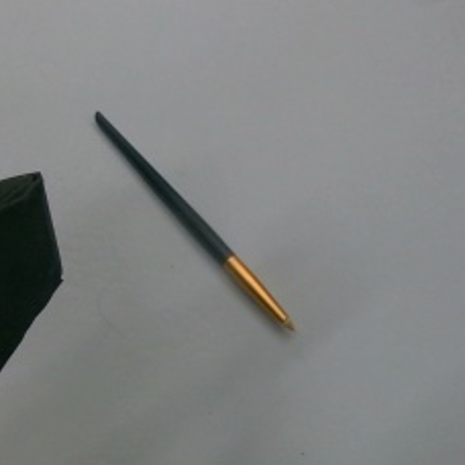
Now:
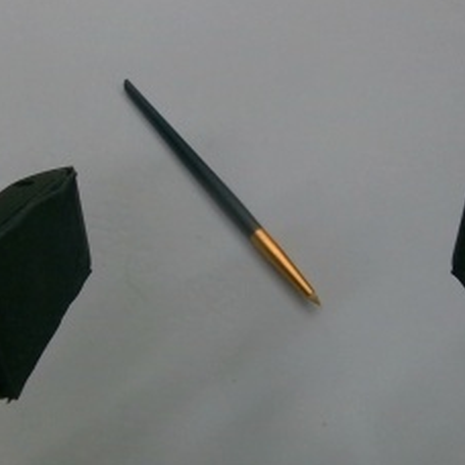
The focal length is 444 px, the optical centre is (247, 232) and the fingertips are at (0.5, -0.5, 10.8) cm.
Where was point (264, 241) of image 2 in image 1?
[237, 269]
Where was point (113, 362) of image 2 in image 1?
[83, 398]
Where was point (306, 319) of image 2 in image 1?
[286, 348]
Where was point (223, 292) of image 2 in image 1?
[197, 322]
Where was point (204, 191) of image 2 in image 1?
[177, 220]
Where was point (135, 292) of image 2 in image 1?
[107, 325]
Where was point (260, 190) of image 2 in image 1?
[232, 218]
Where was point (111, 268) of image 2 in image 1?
[82, 301]
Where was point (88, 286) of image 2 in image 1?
[58, 301]
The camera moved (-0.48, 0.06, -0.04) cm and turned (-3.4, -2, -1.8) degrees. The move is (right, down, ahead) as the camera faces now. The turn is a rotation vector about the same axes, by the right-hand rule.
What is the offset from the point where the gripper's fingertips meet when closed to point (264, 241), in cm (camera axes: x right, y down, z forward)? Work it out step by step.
Same point in image 1: (237, 269)
Lens distortion: small
Corrected for the turn = (237, 269) rotated by (3.4, 2, 1.8) degrees = (252, 242)
Disparity in x = 252 - 264 = -12 px
Pixels from centre = 252 - 247 = 5 px
Depth = (focal length × move right - pixels from centre × move ahead) / disparity = (444 × (-0.48) - 5 × (-0.04)) / (-12) = (-213.12 - (-0.2)) / (-12) = -212.92 / (-12) = 17.7 cm
Right of the camera = (x - centre x) × depth / focal length = (264 - 247) × 17.7 / 444 = 0.7 cm
Down from the camera = (y - centre y) × depth / focal length = (241 - 232) × 17.7 / 444 = 0.4 cm
From the fingertips = (right, down, depth) - fingertips = (0.7, 0.4, 17.7) - (0.5, -0.5, 10.8) = (0.2, 0.9, 6.9) cm
If I closed now, would that point be between the fingertips? no
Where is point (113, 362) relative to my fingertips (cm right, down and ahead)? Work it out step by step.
Same point in image 1: (83, 398)
Lens distortion: small
Corrected for the turn = (83, 398) rotated by (3.4, 2, 1.8) degrees = (99, 362)
Disparity in x = 99 - 113 = -14 px
Pixels from centre = 99 - 247 = -148 px
Depth = (focal length × move right - pixels from centre × move ahead) / disparity = (444 × (-0.48) - (-148) × (-0.04)) / (-14) = (-213.12 - 5.92) / (-14) = -219.04 / (-14) = 15.6 cm
Right of the camera = (x - centre x) × depth / focal length = (113 - 247) × 15.6 / 444 = -4.7 cm
Down from the camera = (y - centre y) × depth / focal length = (362 - 232) × 15.6 / 444 = 4.6 cm
From the fingertips = (right, down, depth) - fingertips = (-4.7, 4.6, 15.6) - (0.5, -0.5, 10.8) = (-5.2, 5.1, 4.8) cm
If I closed now, would that point be between the fingertips? no
